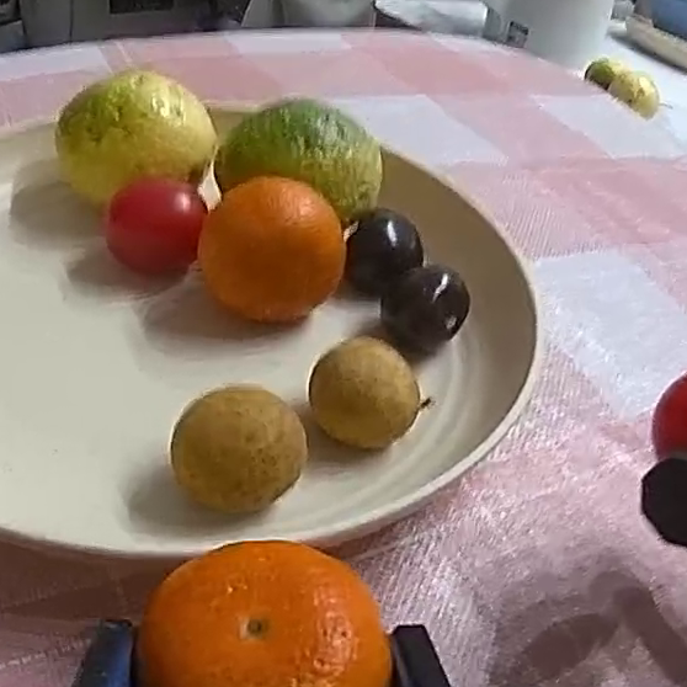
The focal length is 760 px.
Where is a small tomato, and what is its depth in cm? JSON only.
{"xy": [155, 224], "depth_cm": 21.0}
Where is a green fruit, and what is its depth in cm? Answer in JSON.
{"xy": [305, 149], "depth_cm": 20.7}
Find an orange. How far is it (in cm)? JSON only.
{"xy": [265, 658], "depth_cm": 10.7}
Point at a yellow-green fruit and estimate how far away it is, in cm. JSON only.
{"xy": [134, 132], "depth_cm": 21.6}
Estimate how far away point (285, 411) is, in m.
0.161
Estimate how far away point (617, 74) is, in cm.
62.4
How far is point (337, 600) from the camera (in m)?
0.114
